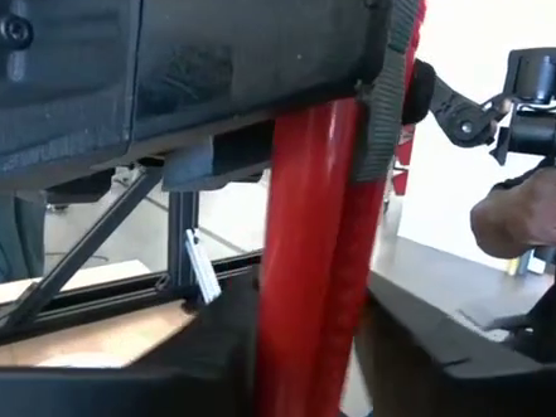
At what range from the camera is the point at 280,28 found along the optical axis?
5.5 cm

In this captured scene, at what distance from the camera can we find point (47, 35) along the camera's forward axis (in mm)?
67

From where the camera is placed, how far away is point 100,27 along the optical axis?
6.2 centimetres

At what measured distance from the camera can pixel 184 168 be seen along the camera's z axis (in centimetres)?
11.7

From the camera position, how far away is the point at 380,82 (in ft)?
0.21

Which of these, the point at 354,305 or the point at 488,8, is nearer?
the point at 354,305

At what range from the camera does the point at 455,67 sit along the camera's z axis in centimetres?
292.2

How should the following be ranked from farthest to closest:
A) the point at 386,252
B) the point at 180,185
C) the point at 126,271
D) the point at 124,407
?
the point at 386,252, the point at 126,271, the point at 180,185, the point at 124,407

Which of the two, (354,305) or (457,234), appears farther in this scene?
(457,234)

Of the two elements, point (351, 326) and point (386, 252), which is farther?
point (386, 252)

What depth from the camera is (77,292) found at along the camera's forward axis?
56.7 centimetres

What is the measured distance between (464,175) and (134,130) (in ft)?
11.38

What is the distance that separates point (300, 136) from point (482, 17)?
326.2 centimetres

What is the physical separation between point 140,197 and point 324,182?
0.53 metres

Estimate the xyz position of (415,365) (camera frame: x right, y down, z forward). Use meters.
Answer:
(0.023, 0.026, 0.068)

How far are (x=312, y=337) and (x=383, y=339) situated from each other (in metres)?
0.02

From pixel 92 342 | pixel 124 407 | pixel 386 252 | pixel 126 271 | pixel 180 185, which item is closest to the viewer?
pixel 124 407

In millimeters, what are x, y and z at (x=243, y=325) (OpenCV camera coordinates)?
(-6, 21, 71)

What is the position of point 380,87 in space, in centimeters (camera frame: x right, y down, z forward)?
(1.6, -1.9, 6.5)

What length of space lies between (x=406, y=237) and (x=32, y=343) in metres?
3.49

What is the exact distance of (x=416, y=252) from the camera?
130.63 inches

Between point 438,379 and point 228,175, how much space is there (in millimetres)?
69

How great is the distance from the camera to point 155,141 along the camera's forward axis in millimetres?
62
